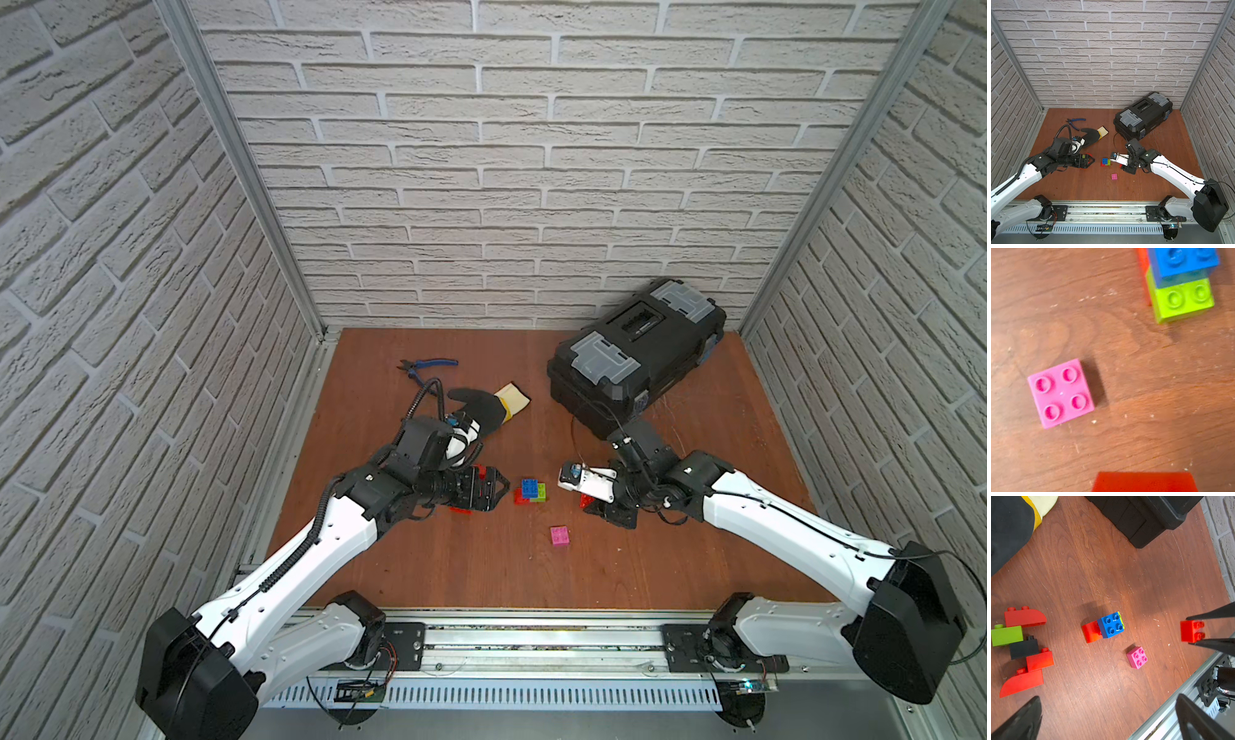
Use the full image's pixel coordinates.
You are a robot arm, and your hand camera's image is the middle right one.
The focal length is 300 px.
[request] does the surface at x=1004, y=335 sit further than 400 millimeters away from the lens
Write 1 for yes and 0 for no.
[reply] 0
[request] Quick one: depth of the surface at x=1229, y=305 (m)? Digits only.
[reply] 0.204
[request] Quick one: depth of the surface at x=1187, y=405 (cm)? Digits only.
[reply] 20.3
